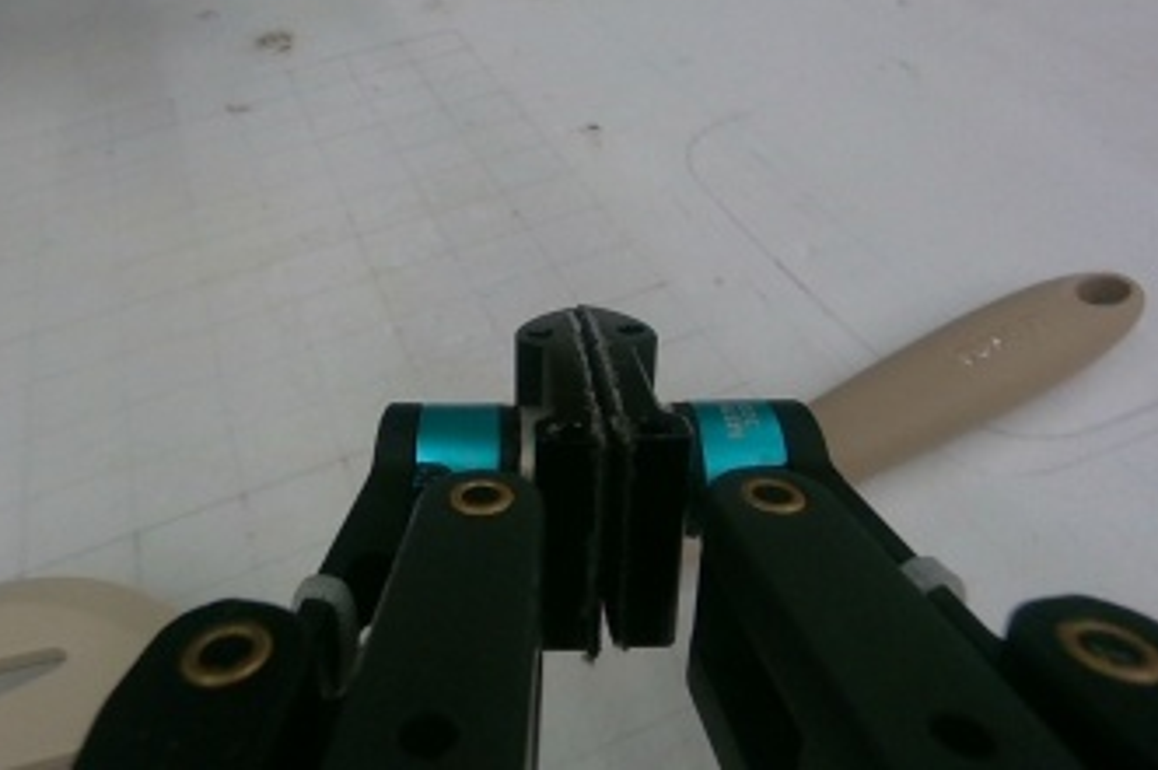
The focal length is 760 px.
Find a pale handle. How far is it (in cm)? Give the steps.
Pixel: (1023, 341)
Endpoints: (958, 319), (1002, 406)
Size in pixels = √((1002 − 958)² + (406 − 319)²) = 97 px
Real size ≈ 2.1 cm
Distance from the camera = focal length × real size / size in pixels = 760 × 2.1 / 97 = 16.5 cm
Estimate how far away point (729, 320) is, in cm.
19.7
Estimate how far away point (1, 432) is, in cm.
19.0
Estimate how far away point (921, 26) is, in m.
0.295
